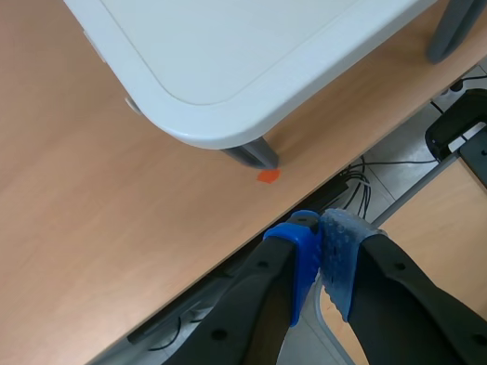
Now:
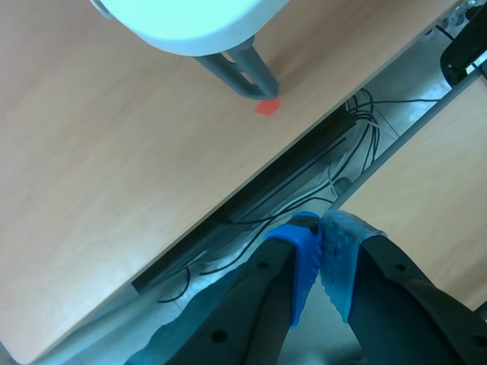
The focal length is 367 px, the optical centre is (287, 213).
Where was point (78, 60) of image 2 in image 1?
[97, 126]
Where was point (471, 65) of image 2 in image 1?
[452, 143]
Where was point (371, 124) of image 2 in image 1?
[362, 183]
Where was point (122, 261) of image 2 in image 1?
[122, 314]
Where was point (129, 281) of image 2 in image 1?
[127, 334]
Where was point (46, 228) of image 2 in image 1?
[50, 278]
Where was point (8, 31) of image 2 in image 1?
[37, 98]
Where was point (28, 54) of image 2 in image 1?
[52, 118]
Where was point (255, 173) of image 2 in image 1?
[254, 235]
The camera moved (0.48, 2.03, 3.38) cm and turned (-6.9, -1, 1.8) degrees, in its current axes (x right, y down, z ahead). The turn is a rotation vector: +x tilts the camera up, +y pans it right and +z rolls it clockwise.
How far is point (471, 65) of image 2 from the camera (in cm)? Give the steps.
Same point in image 1: (452, 143)
Lens distortion: small
Corrected for the turn = (452, 143) rotated by (6.9, 1, -1.8) degrees = (462, 90)
Disparity in y = 90 - 65 = 25 px
Pixels from centre = 90 - 213 = -123 px
Depth = (focal length * move down - pixels from centre * move ahead) / disparity = (367 * 2.03 - (-123) * 3.38) / 25 = (745.01 - (-415.74)) / 25 = 1160.75 / 25 = 46.4 cm
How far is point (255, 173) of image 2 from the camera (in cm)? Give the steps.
Same point in image 1: (254, 235)
Lens distortion: small
Corrected for the turn = (254, 235) rotated by (6.9, 1, -1.8) degrees = (260, 192)
Disparity in y = 192 - 173 = 19 px
Pixels from centre = 192 - 213 = -21 px
Depth = (focal length * move down - pixels from centre * move ahead) / disparity = (367 * 2.03 - (-21) * 3.38) / 19 = (745.01 - (-70.98)) / 19 = 815.99 / 19 = 42.9 cm
